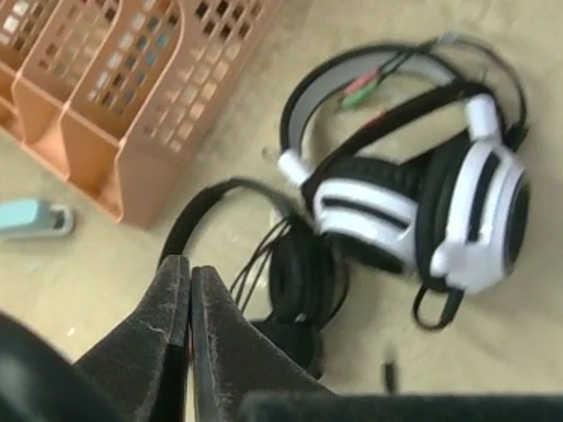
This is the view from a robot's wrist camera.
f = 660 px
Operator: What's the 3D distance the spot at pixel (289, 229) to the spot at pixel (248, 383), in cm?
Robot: Close to 42.5 cm.
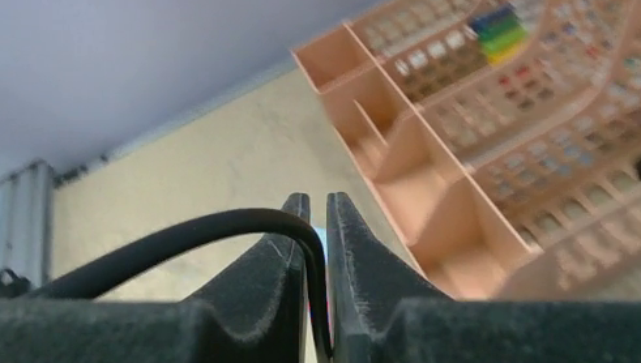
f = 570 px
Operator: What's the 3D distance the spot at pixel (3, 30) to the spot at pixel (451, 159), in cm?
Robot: Close to 52.7 cm.
